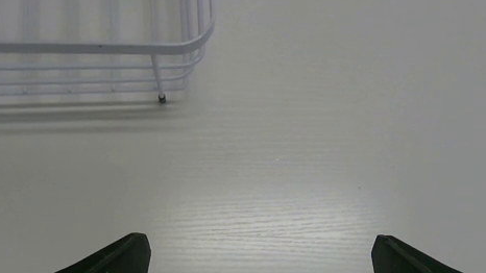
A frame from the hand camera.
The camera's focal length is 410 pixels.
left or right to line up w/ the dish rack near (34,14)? left
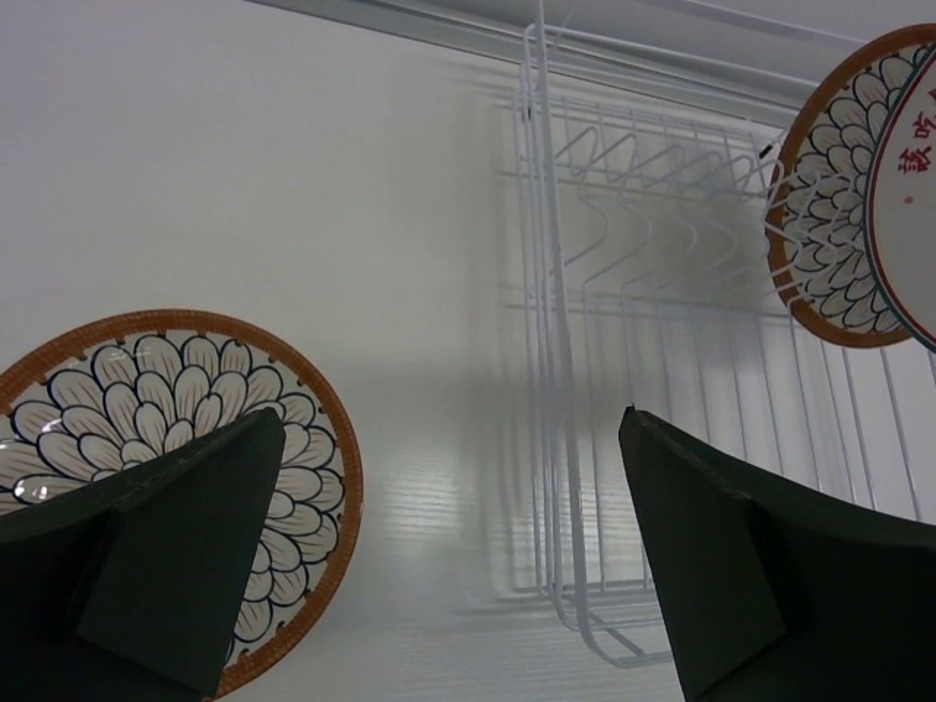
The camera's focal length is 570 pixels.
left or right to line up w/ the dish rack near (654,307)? right
